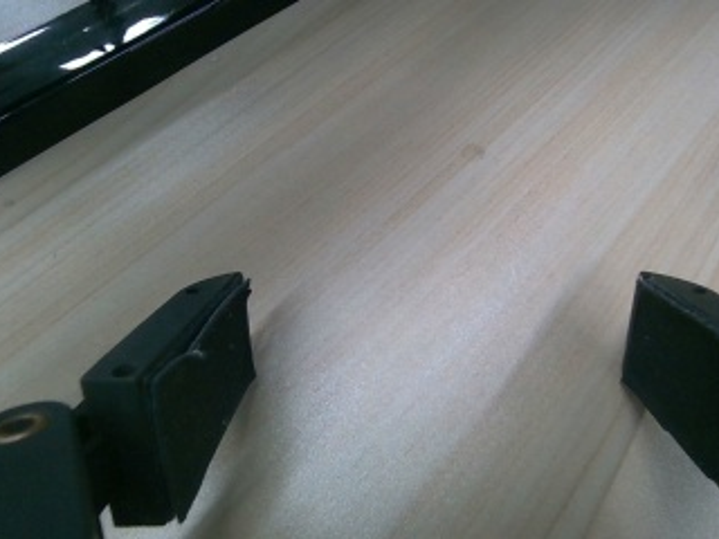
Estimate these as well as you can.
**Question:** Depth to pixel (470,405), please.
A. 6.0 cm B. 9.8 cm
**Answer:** B

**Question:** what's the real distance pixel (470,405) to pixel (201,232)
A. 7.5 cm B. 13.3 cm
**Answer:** A

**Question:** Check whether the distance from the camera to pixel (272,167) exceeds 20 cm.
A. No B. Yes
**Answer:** A

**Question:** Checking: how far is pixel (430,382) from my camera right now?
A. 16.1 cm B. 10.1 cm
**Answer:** B

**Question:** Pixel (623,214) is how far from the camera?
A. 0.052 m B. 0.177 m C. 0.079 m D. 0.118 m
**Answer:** D

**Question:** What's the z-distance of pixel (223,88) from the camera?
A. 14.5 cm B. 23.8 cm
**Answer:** A

